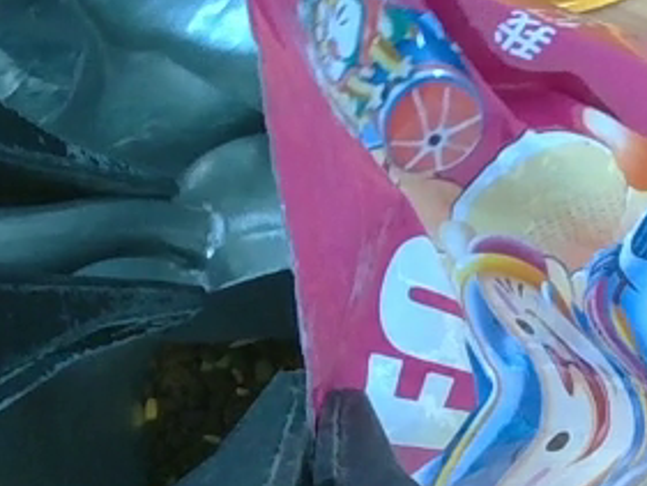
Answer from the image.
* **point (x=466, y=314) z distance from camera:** 16.4cm
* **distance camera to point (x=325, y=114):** 14.5cm
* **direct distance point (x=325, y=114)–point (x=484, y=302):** 4.8cm
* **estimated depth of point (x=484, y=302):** 17.2cm
